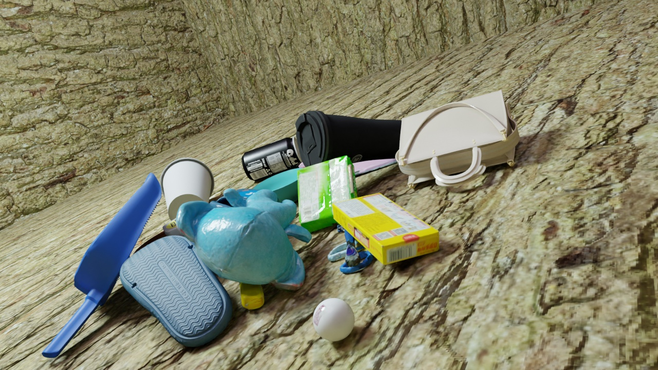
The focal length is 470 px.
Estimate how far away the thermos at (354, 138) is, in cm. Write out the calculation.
Edge pixels: (296, 138), (399, 138)
Real span across the view ≈ 19.0 cm
Span in pixels = 399 - 296 = 103 px
Depth = focal length * real span / span in pixels = 470 * 19.0 / 103 = 86.7 cm
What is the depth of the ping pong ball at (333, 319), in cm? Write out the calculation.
Edge pixels: (333, 298), (333, 341)
Real span across the view ≈ 4.2 cm
Span in pixels = 341 - 298 = 43 px
Depth = focal length * real span / span in pixels = 470 * 4.2 / 43 = 45.9 cm
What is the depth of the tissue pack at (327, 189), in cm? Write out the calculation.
Edge pixels: (326, 160), (326, 227)
Real span across the view ≈ 10.6 cm
Span in pixels = 227 - 160 = 67 px
Depth = focal length * real span / span in pixels = 470 * 10.6 / 67 = 74.4 cm
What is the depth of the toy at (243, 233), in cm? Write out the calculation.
Edge pixels: (182, 233), (310, 233)
Real span across the view ≈ 17.2 cm
Span in pixels = 310 - 182 = 128 px
Depth = focal length * real span / span in pixels = 470 * 17.2 / 128 = 63.2 cm
